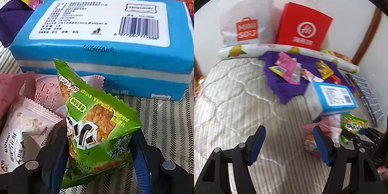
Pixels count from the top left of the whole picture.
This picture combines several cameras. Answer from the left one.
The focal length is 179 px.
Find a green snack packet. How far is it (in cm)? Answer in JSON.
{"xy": [97, 126], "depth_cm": 8.5}
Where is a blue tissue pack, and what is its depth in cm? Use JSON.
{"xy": [111, 39], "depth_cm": 12.4}
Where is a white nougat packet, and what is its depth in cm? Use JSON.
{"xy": [27, 135], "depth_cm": 11.5}
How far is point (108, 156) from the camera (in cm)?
8.7
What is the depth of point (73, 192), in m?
0.116
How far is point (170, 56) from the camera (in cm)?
11.3
